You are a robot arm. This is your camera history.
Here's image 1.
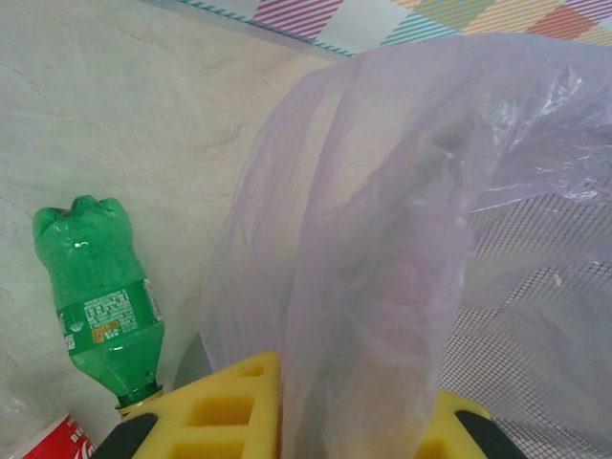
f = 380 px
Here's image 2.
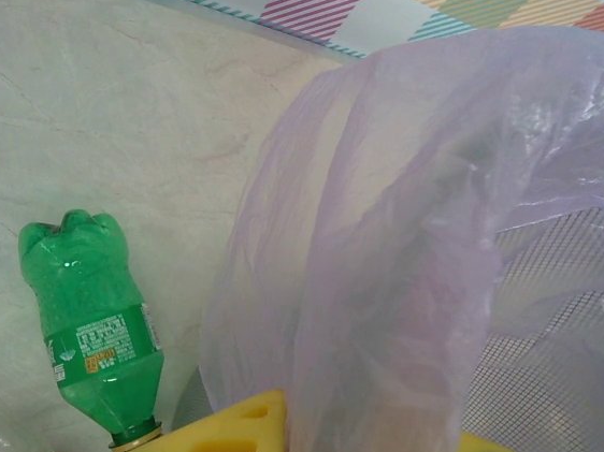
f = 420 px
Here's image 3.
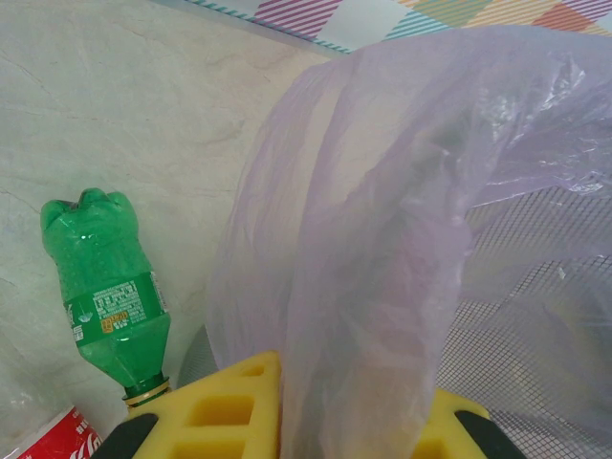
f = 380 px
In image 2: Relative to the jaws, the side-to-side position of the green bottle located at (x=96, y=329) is 4.8 inches left.
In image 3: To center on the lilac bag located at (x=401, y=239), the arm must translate right.
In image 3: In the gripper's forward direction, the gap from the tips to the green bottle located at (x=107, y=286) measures 5.3 inches.
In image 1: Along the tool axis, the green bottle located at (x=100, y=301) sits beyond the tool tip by 5.0 inches.
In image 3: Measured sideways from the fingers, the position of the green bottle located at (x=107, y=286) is 5.0 inches left.
